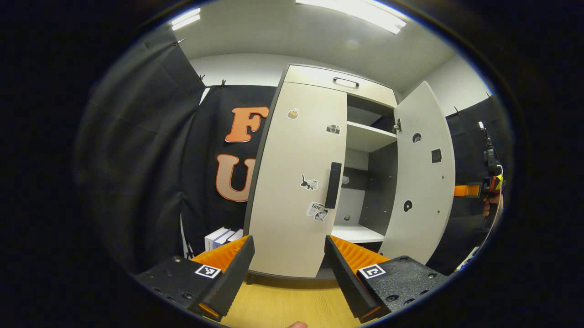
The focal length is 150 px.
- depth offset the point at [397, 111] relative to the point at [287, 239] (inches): 2.3
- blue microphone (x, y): Blue microphone not visible.
